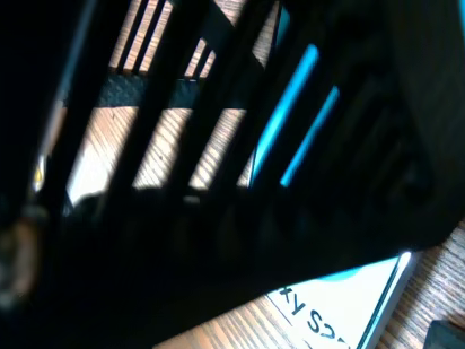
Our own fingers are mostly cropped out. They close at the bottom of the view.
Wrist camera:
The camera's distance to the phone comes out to 122 mm.
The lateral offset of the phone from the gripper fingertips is 28 mm right.
